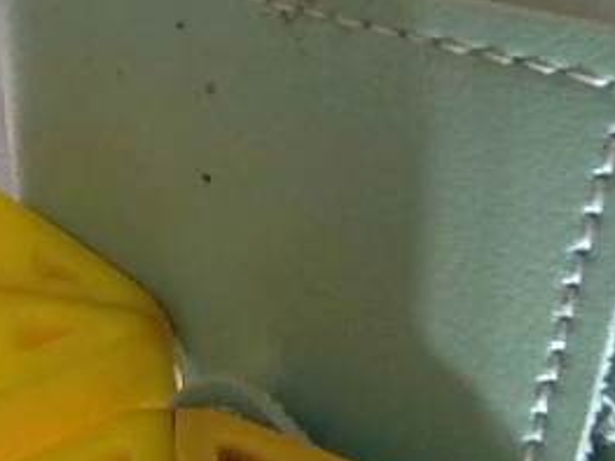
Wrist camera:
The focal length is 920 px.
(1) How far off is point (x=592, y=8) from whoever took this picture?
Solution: 7.4 centimeters.
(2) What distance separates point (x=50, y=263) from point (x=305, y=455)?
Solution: 3.8 centimeters.
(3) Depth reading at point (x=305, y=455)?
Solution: 8.2 centimeters.
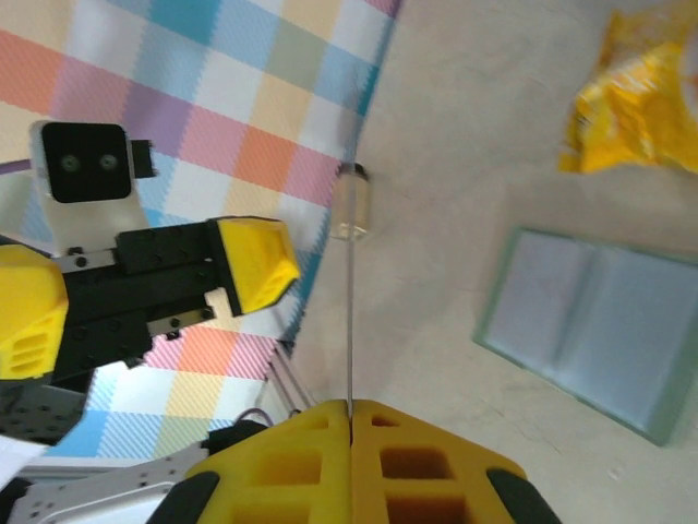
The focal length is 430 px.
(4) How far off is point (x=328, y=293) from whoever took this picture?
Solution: 64.9 centimeters.
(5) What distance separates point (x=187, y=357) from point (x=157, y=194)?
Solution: 28.4 centimeters.
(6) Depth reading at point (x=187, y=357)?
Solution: 74.8 centimeters.
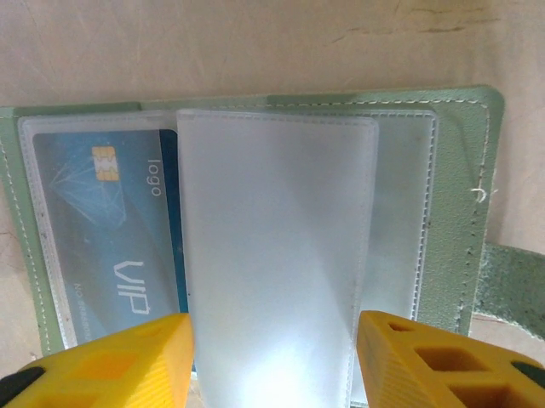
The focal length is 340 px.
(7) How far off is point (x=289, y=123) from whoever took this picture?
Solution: 8.2 centimeters.
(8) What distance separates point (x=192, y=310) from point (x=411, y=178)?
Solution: 7.5 centimeters.
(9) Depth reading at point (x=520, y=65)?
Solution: 8.2 centimeters.
